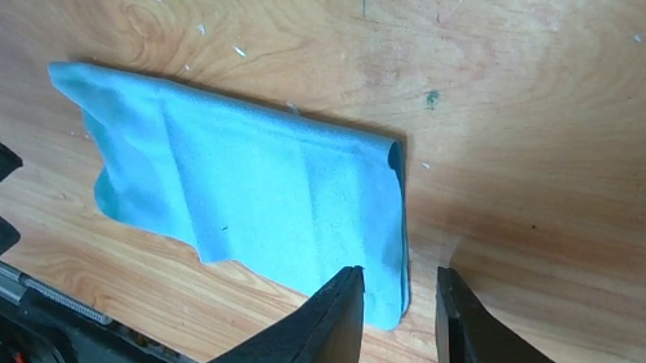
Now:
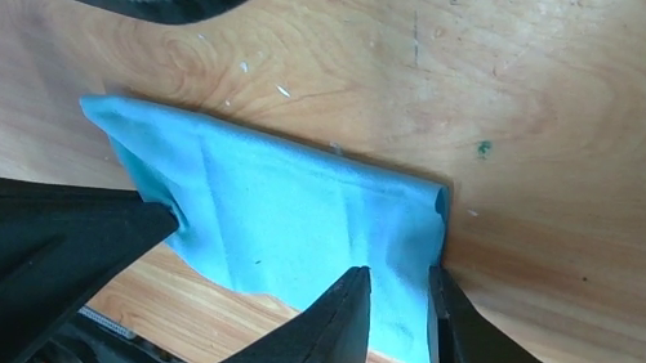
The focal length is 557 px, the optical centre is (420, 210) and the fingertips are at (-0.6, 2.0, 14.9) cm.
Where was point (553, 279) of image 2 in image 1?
[504, 229]
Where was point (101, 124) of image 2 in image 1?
[66, 92]
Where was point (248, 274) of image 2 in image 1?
[215, 242]
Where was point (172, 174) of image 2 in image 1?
[136, 142]
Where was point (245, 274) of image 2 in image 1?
[212, 242]
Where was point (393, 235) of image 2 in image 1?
[352, 194]
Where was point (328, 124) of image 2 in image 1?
[283, 83]
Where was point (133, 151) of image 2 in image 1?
[98, 119]
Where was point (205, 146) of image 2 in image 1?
[167, 110]
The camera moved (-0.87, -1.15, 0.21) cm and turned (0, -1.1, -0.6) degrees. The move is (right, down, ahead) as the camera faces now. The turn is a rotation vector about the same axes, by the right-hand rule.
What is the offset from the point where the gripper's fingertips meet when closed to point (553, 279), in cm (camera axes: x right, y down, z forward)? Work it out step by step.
Match in image 1: (504, 229)
Lens distortion: small
Without the rotation = (504, 229) rotated by (0, 1.1, 0.6) degrees = (515, 230)
Disparity in y = 230 - 279 = -49 px
Pixels from centre = 230 - 210 = 20 px
Depth = (focal length * move down - pixels from centre * move ahead) / disparity = (557 * (-1.15) - 20 * 0.21) / (-49) = (-640.55 - 4.2) / (-49) = -644.75 / (-49) = 13.2 cm
Right of the camera = (x - centre x) * depth / focal length = (553 - 420) * 13.2 / 557 = 3.2 cm
Down from the camera = (y - centre y) * depth / focal length = (279 - 210) * 13.2 / 557 = 1.6 cm
Offset = (right, down, depth) - fingertips = (3.2, 1.6, 13.2) - (-0.6, 2.0, 14.9) = (3.8, -0.4, -1.7) cm
Is that point where the fingertips would close? maybe
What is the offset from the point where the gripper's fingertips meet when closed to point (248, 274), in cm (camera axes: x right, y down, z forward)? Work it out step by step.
Match in image 1: (215, 242)
Lens distortion: small
Without the rotation = (215, 242) rotated by (0, 1.1, 0.6) degrees = (227, 240)
Disparity in y = 240 - 274 = -34 px
Pixels from centre = 240 - 210 = 30 px
Depth = (focal length * move down - pixels from centre * move ahead) / disparity = (557 * (-1.15) - 30 * 0.21) / (-34) = (-640.55 - 6.3) / (-34) = -646.85 / (-34) = 19.0 cm
Right of the camera = (x - centre x) * depth / focal length = (248 - 420) * 19.0 / 557 = -5.9 cm
Down from the camera = (y - centre y) * depth / focal length = (274 - 210) * 19.0 / 557 = 2.2 cm
Offset = (right, down, depth) - fingertips = (-5.9, 2.2, 19.0) - (-0.6, 2.0, 14.9) = (-5.3, 0.2, 4.1) cm
Is that point where the fingertips would close? no
